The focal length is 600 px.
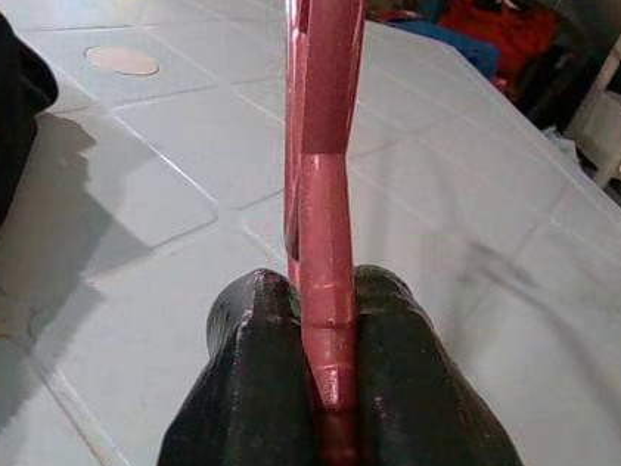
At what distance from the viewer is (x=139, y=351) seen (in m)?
0.177

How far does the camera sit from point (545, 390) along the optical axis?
234 millimetres

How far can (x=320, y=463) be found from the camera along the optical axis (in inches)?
2.49

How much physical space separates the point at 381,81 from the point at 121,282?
1.272 ft

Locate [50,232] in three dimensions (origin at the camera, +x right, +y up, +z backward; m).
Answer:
(-0.094, 0.000, -0.209)

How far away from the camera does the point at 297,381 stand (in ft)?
0.209

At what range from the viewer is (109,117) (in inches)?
11.83

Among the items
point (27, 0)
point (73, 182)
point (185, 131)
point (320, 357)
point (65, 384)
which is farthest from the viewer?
point (27, 0)

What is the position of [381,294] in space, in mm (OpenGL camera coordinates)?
(9, -8, -77)

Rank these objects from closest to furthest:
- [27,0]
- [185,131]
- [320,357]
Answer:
[320,357], [185,131], [27,0]

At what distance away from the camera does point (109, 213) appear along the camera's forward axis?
23.0 centimetres

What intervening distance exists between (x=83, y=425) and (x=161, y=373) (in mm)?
29

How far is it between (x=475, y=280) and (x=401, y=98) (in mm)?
259

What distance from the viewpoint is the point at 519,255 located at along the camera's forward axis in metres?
0.327

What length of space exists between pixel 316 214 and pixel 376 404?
0.086ft

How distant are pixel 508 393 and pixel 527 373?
0.062ft

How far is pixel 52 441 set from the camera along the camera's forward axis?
5.57 inches

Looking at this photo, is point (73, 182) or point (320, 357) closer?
point (320, 357)

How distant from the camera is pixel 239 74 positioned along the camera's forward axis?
1.388ft

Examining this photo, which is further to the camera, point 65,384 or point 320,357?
point 65,384

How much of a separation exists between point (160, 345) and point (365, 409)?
13.0 cm

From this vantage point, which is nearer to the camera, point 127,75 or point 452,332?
point 452,332

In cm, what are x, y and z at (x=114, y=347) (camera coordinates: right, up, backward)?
(-5.9, -3.4, -17.4)
